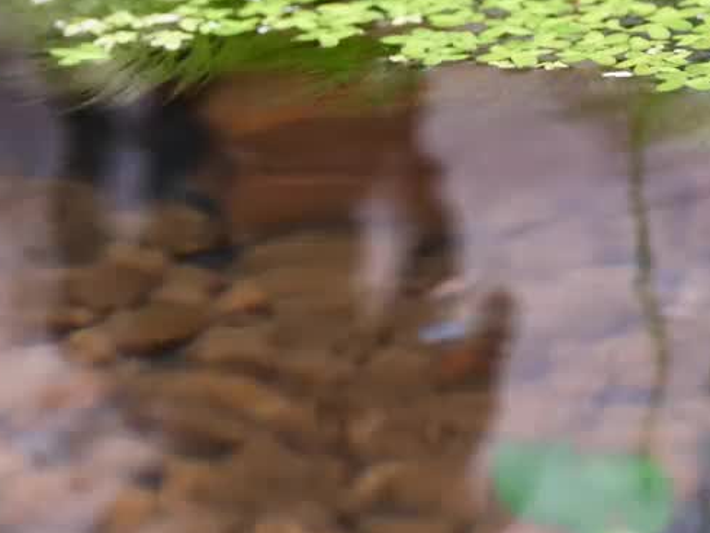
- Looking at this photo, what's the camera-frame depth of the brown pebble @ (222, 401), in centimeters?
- About 51.3 centimeters from the camera.
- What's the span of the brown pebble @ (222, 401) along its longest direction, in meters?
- It's about 0.031 meters long.
